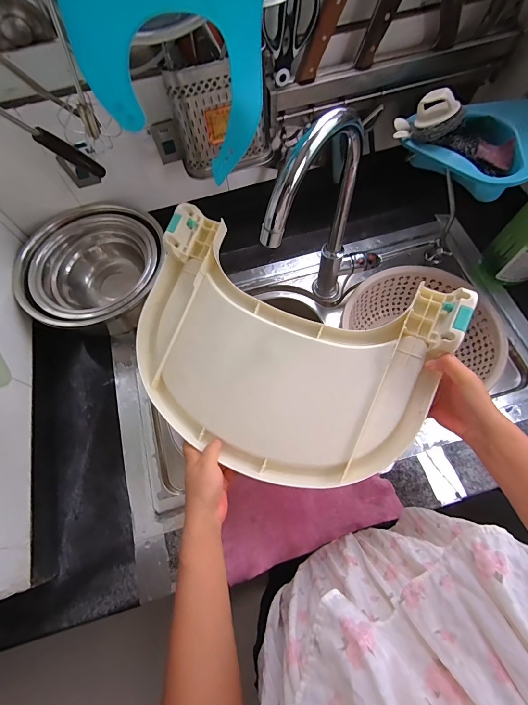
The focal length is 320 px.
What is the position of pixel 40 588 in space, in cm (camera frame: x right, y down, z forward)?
(-34.3, 36.1, 49.8)

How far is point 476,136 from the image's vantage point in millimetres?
534

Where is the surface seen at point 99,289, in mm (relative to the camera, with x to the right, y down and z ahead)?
(-341, -130, 674)

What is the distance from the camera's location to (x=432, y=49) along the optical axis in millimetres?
569

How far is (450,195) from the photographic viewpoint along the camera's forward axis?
0.59 m

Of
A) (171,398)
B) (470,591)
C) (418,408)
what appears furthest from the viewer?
(171,398)

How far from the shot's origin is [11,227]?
0.62 meters

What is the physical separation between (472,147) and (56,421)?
0.86 meters

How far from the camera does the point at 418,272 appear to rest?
0.69 meters

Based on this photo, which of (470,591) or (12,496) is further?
(12,496)

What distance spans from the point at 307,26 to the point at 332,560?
726 millimetres

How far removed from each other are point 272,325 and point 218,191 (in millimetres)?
402

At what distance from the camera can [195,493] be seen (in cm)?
39.2

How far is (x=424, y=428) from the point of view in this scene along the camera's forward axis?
568mm

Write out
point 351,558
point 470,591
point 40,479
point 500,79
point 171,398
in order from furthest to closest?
point 500,79 → point 40,479 → point 171,398 → point 351,558 → point 470,591

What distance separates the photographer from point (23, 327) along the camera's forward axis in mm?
577

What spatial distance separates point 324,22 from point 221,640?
2.624 ft

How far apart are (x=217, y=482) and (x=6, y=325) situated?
44.8 centimetres

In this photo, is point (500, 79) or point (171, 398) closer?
point (171, 398)

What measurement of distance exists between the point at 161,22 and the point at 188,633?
68.9 cm

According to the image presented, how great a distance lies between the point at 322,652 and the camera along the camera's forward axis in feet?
0.67

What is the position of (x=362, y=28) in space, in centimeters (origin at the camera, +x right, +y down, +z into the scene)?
(15.8, -52.0, 52.2)

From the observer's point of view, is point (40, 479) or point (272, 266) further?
point (272, 266)
